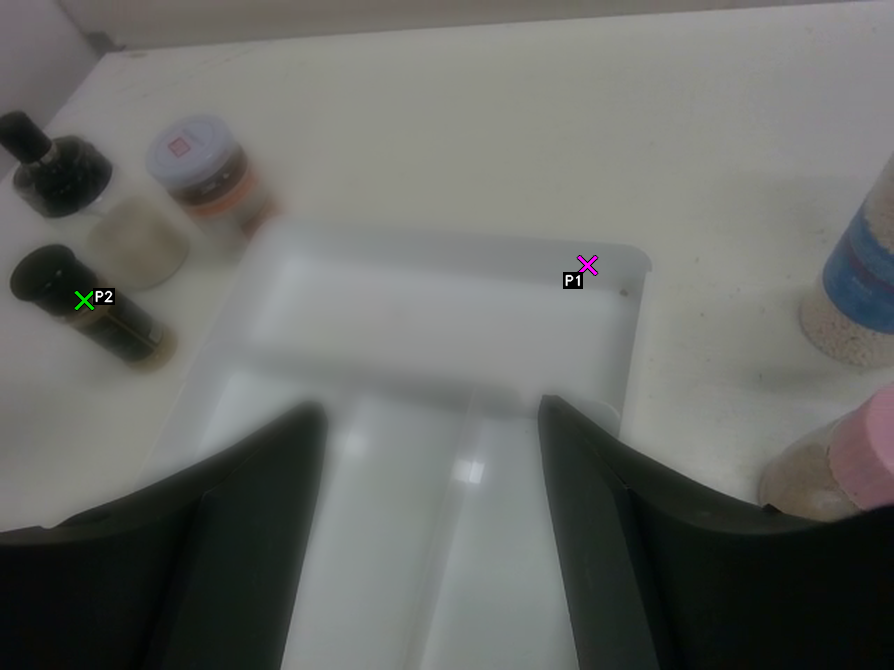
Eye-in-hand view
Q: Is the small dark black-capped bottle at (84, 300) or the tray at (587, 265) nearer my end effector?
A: The tray.
